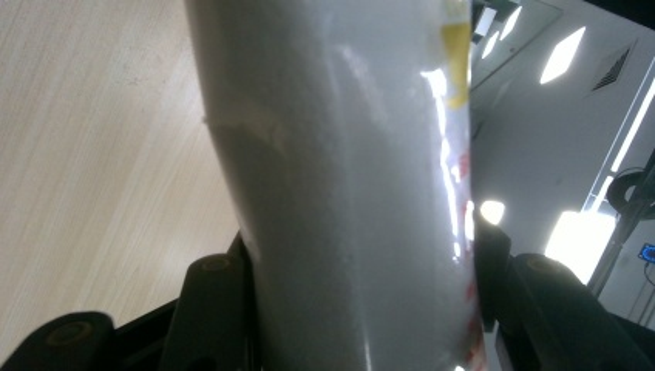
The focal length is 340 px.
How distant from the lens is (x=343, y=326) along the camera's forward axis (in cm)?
6.5

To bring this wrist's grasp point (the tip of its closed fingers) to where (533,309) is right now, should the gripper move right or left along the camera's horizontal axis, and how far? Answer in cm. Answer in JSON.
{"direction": "right", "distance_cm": 2.9}

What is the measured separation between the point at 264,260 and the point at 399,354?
0.033 m

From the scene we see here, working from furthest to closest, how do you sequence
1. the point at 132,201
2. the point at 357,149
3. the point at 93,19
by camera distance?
1. the point at 132,201
2. the point at 93,19
3. the point at 357,149

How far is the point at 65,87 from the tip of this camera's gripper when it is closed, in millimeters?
163

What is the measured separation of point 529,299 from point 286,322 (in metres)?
0.046

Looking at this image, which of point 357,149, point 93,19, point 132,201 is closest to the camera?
point 357,149

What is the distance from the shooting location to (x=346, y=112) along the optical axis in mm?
59

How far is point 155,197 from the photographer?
29.9cm

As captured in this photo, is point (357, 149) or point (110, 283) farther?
point (110, 283)

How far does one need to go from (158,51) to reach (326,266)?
218 mm

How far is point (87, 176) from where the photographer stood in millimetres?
212

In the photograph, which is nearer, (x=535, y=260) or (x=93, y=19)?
(x=535, y=260)

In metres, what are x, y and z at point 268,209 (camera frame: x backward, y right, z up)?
(-0.065, -0.011, -0.005)

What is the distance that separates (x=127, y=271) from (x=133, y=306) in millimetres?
62

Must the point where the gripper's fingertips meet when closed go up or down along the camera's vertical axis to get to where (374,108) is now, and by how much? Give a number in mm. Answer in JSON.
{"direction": "up", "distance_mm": 20}

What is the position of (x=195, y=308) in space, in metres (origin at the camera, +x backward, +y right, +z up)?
(-0.061, -0.024, -0.023)

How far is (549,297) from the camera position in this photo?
0.203 feet

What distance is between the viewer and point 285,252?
65 mm

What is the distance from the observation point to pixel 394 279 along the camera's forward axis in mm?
66

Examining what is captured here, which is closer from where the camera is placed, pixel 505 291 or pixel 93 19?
pixel 505 291

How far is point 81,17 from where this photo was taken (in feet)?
0.529

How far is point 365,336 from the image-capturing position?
6.6cm

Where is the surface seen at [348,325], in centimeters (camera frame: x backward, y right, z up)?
(-6.5, 0.4, -2.7)

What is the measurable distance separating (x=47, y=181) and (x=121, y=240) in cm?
10.8

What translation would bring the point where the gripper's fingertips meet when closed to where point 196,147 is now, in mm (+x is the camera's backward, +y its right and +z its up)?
(-217, -136, 43)

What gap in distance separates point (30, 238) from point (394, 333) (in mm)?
223
